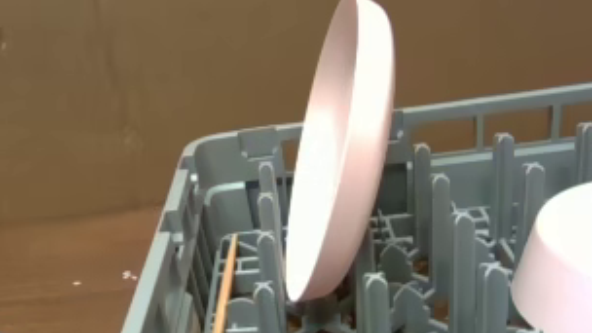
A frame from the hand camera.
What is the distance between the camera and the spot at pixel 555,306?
Roughly 31.9 cm from the viewpoint.
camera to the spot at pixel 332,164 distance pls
The camera is 42.8 cm from the spot at pixel 332,164.
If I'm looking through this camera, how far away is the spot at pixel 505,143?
45.0 cm.
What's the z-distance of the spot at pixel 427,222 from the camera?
46.4 cm or so.
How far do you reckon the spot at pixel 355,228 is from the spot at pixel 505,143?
It's about 17.8 cm.
